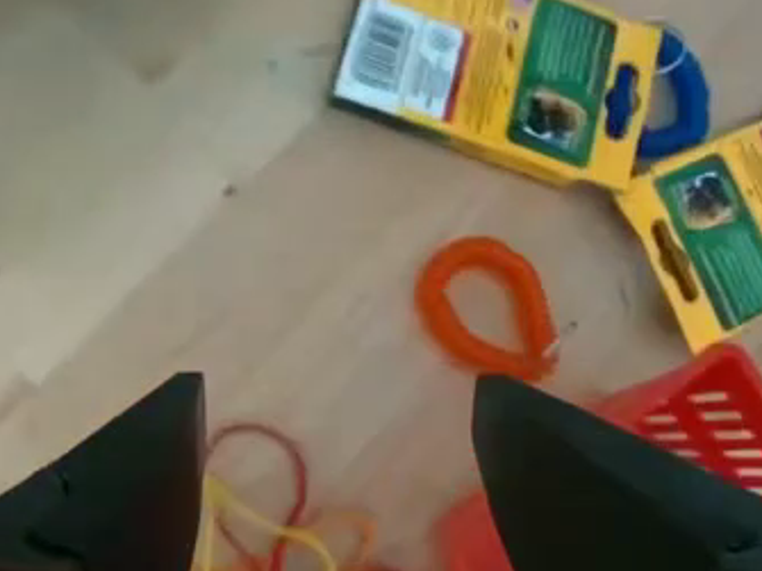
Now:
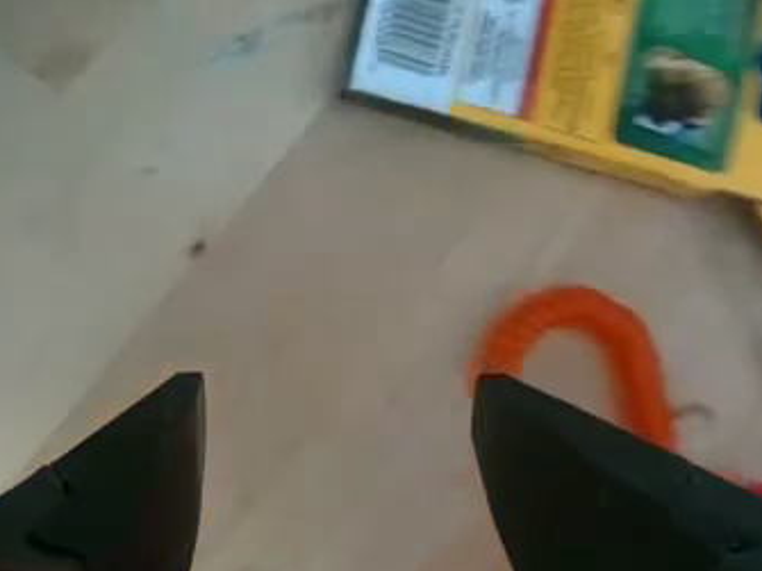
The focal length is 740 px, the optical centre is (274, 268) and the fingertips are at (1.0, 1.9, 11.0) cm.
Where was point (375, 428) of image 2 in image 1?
[343, 325]
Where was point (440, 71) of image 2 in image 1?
[393, 88]
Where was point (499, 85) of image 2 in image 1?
[431, 100]
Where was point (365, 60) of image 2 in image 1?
[344, 78]
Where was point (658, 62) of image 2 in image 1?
[537, 95]
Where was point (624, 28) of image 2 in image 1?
[514, 72]
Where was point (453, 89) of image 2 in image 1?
[401, 100]
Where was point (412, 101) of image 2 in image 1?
[375, 105]
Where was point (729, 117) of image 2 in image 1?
[586, 133]
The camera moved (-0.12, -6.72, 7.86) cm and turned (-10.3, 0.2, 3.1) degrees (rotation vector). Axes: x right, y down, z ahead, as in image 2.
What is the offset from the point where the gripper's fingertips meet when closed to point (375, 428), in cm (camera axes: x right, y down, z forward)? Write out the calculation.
Same point in image 1: (343, 325)
Lens distortion: small
With the camera's turn undone = (343, 325) rotated by (10.3, -0.2, -3.1) degrees = (340, 188)
Disparity in y = 188 − 428 = -240 px
Pixels from centre = 188 − 268 = -80 px
Depth = (focal length × move down − pixels from centre × move ahead) ÷ disparity = (740 × (-6.72) − (-80) × 7.86) ÷ (-240) = (-4972.8 − (-628.8)) ÷ (-240) = -4344 ÷ (-240) = 18.1 cm
Right of the camera = (x − centre x) × depth ÷ focal length = (375 − 274) × 18.1 ÷ 740 = 2.5 cm
Down from the camera = (y − centre y) × depth ÷ focal length = (428 − 268) × 18.1 ÷ 740 = 3.9 cm
From the fingertips = (right, down, depth) − fingertips = (2.5, 3.9, 18.1) − (1.0, 1.9, 11.0) = (1.5, 2.0, 7.1) cm
Between the fingers? no
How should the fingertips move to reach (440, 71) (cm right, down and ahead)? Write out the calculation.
Same point in image 1: (393, 88)
Lens distortion: small
With the camera's turn undone = (393, 88) rotated by (10.3, -0.2, -3.1) degrees = (384, -68)
Disparity in y = -68 − 71 = -139 px
Pixels from centre = -68 − 268 = -336 px
Depth = (focal length × move down − pixels from centre × move ahead) ÷ disparity = (740 × (-6.72) − (-336) × 7.86) ÷ (-139) = (-4972.8 − (-2640.96)) ÷ (-139) = -2331.84 ÷ (-139) = 16.8 cm
Right of the camera = (x − centre x) × depth ÷ focal length = (440 − 274) × 16.8 ÷ 740 = 3.8 cm
Down from the camera = (y − centre y) × depth ÷ focal length = (71 − 268) × 16.8 ÷ 740 = -4.5 cm
From the fingertips = (right, down, depth) − fingertips = (3.8, -4.5, 16.8) − (1.0, 1.9, 11.0) = (2.8, -6.4, 5.8) cm
Between the fingers? no
